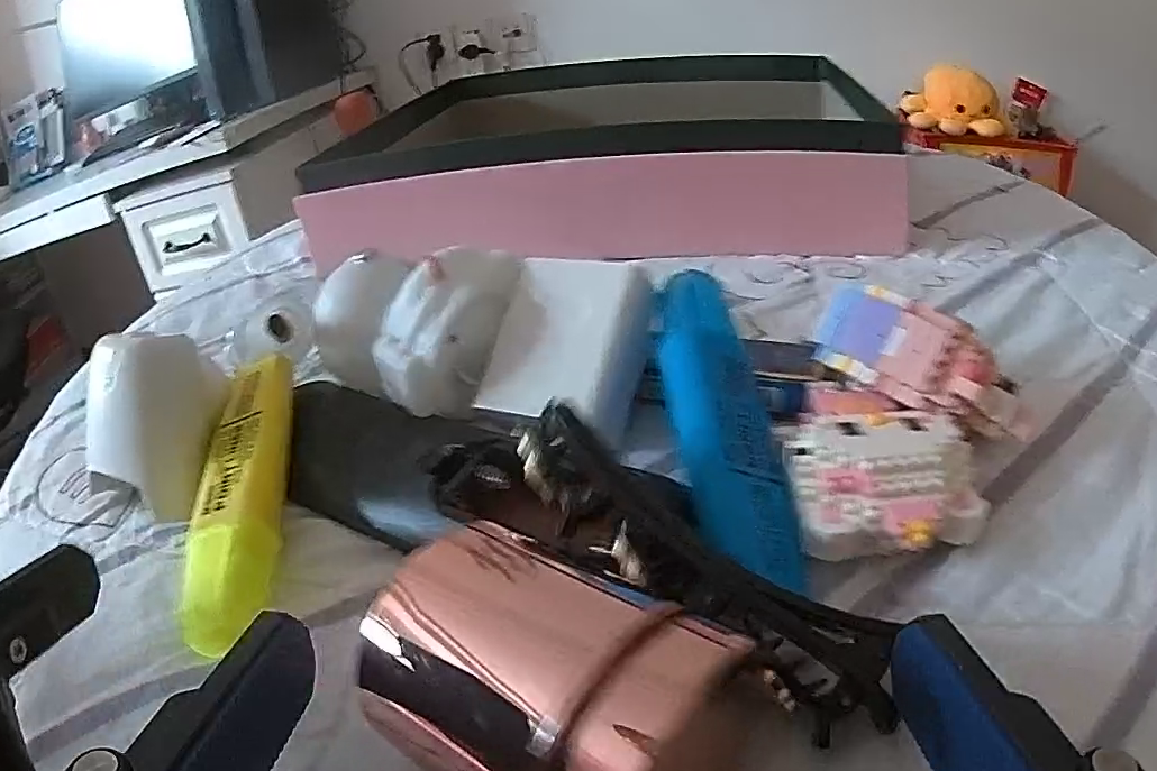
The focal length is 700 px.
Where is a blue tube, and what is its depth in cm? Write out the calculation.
Position in the image: (730, 430)
Endpoints: (675, 453), (772, 423)
Apparent size = √((772 − 675)² + (453 − 423)²) = 102 px
Real size ≈ 2.4 cm
Distance = focal length × real size / apparent size = 700 × 2.4 / 102 = 16.5 cm
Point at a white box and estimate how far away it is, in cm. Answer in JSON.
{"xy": [579, 340], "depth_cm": 18.4}
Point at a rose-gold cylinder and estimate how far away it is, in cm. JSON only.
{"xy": [545, 700], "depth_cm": 8.7}
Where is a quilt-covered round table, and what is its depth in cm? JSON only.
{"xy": [1118, 508], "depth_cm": 13.7}
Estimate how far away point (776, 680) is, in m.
0.11
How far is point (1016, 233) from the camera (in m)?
0.28
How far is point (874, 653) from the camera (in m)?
0.11
